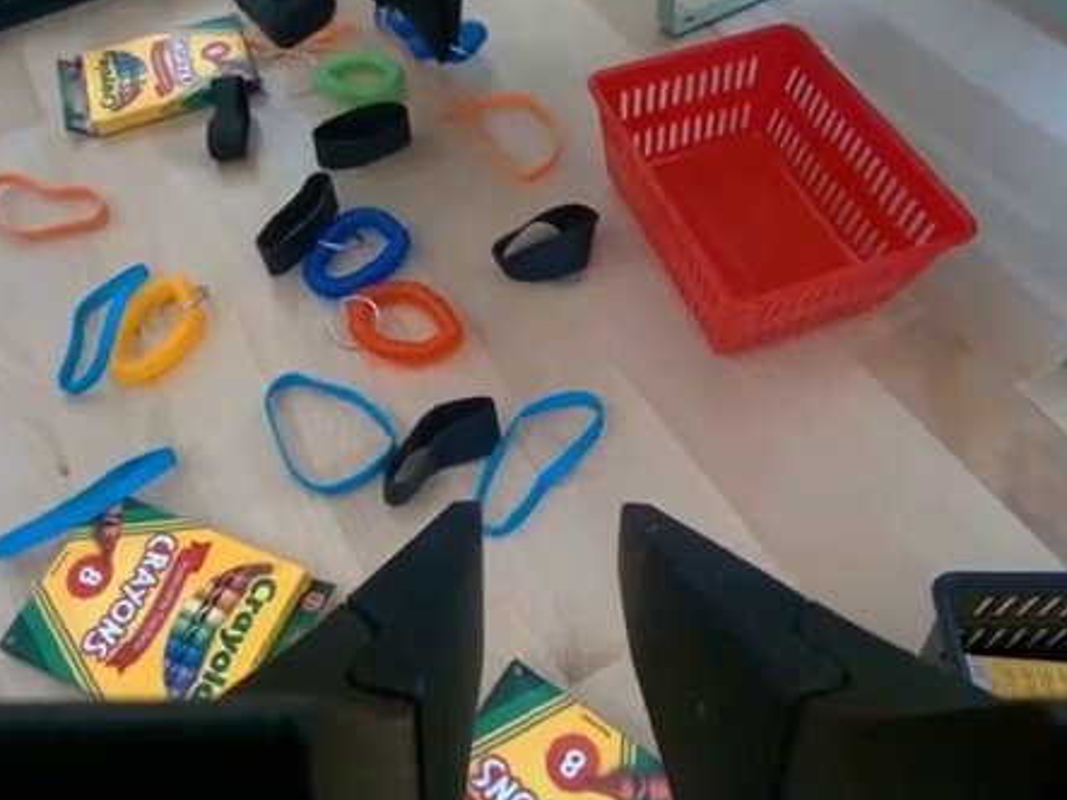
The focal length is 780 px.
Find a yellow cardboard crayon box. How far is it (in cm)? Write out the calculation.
Position in the image: (131, 83)
Edges: (64, 102), (250, 51)
Apparent size = sqrt((250 - 64)^2 + (102 - 51)^2) = 193 px
Real size: about 11.3 cm
Distance from the camera = focal length * real size / apparent size = 780 * 11.3 / 193 = 45.7 cm
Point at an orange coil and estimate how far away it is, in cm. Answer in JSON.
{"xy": [386, 295], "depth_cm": 37.8}
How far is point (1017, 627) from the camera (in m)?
0.26
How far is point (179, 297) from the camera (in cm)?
38.2
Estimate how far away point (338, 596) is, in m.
0.31
